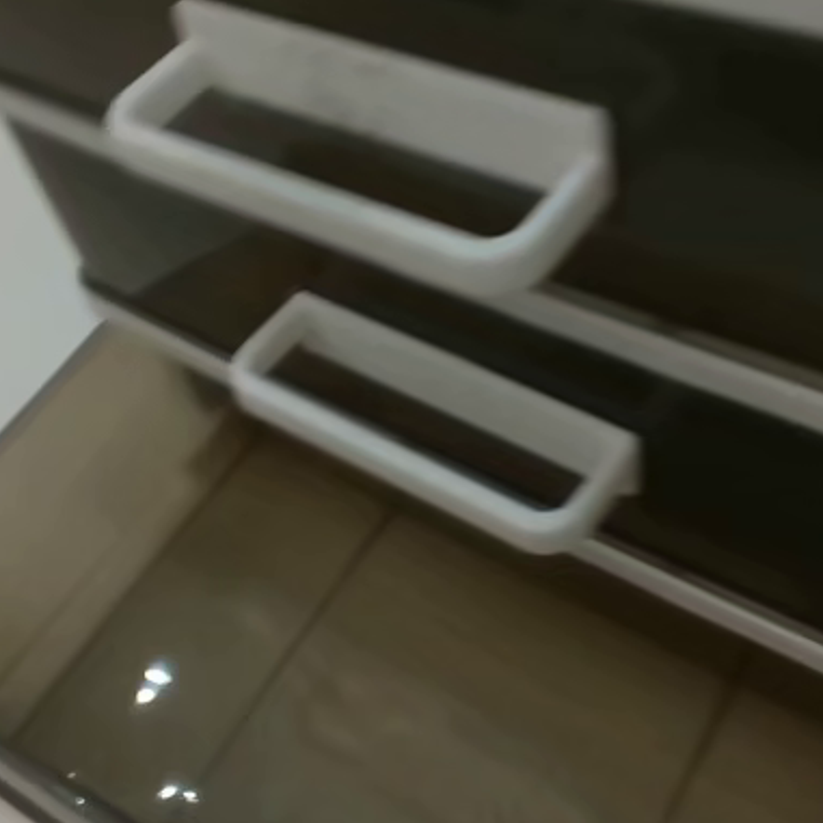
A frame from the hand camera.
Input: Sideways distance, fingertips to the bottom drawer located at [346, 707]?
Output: left by 0.009m
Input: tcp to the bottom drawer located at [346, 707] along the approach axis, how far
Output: approx. 0.271m
